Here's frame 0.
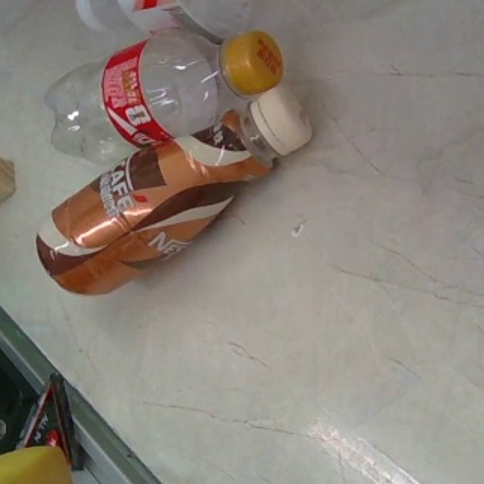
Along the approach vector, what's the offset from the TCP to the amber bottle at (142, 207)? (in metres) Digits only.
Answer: 0.216
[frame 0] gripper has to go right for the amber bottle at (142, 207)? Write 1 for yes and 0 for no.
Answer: 0
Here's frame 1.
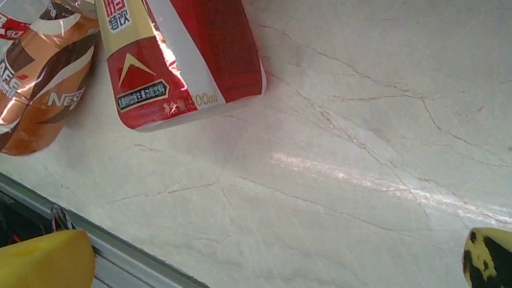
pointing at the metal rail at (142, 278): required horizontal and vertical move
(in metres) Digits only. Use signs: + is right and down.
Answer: [-0.112, 0.200]
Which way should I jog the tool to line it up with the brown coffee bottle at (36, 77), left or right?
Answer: left
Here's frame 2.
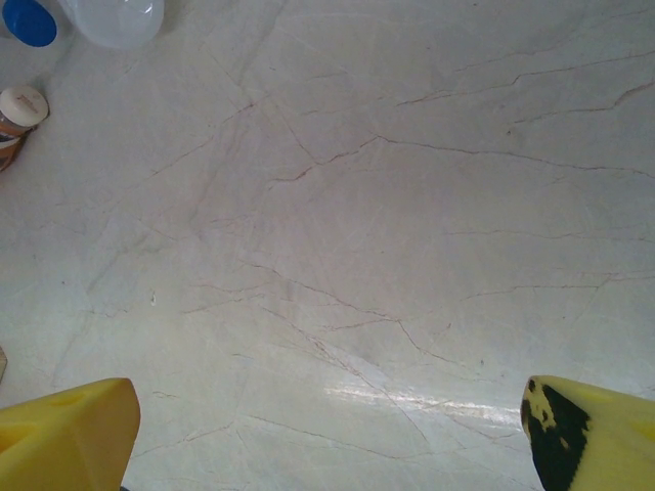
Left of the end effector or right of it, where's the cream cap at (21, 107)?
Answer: left
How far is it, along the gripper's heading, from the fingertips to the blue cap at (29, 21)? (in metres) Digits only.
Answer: 0.267
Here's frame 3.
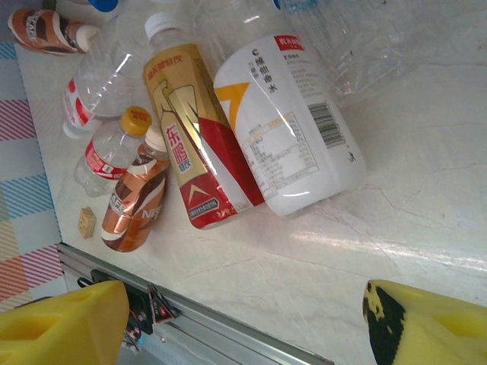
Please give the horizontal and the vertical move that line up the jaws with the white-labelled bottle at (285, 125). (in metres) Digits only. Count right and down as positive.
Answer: [0.024, -0.028]
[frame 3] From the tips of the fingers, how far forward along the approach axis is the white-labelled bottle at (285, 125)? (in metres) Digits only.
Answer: 0.096
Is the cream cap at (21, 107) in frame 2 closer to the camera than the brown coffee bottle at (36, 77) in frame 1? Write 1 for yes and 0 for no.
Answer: 0
